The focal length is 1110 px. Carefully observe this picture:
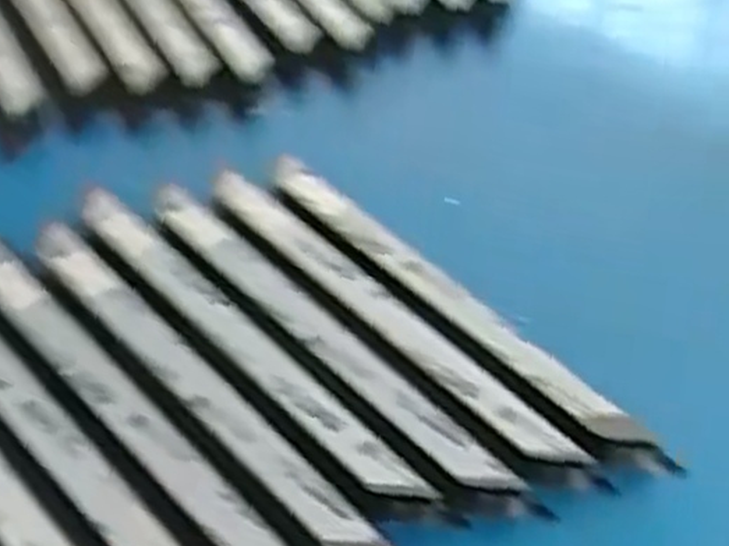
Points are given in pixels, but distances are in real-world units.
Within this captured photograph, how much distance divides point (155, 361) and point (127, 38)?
541 mm

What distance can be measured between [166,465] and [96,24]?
2.345ft

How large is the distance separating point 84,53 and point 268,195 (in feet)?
1.13

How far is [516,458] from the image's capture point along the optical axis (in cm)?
96.4

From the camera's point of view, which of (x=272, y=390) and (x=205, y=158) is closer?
(x=272, y=390)

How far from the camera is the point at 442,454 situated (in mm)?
976

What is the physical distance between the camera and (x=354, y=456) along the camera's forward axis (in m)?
0.95

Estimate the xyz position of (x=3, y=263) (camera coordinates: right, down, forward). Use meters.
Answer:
(-0.356, -0.008, 1.114)

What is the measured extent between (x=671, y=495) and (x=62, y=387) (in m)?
0.56

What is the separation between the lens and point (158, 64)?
1367 mm

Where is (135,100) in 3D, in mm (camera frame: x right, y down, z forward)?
(-277, -208, 1374)

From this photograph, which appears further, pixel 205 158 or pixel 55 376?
pixel 205 158

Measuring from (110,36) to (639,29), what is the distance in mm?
808

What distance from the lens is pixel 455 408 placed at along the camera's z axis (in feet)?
3.26

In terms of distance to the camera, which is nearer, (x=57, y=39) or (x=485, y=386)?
(x=485, y=386)

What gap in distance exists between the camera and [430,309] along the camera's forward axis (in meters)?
1.07

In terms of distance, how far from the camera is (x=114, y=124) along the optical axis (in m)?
1.37

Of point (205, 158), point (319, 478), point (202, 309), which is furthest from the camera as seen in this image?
point (205, 158)

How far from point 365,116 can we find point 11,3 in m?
0.48

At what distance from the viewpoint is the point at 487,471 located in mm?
957

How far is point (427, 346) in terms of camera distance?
3.429 ft

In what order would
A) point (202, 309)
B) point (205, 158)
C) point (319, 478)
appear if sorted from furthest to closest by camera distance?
point (205, 158), point (202, 309), point (319, 478)

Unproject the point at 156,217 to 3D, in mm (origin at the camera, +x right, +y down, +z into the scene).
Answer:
(-219, -57, 1184)
